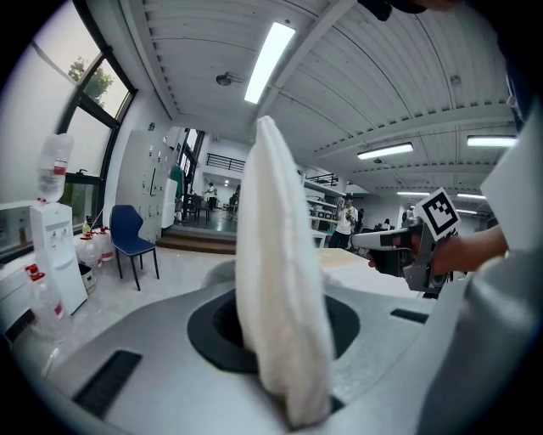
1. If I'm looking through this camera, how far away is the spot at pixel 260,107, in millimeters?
I'd say 1889 mm.
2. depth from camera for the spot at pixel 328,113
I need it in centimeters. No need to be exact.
Roughly 181 cm from the viewpoint.
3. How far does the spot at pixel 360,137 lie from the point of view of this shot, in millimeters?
That's 2087 mm.
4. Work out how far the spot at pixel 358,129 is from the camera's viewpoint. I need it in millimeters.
1952 mm from the camera.
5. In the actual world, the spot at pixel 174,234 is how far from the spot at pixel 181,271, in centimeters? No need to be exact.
110 cm or so.
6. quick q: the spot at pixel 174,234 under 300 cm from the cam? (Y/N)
Y
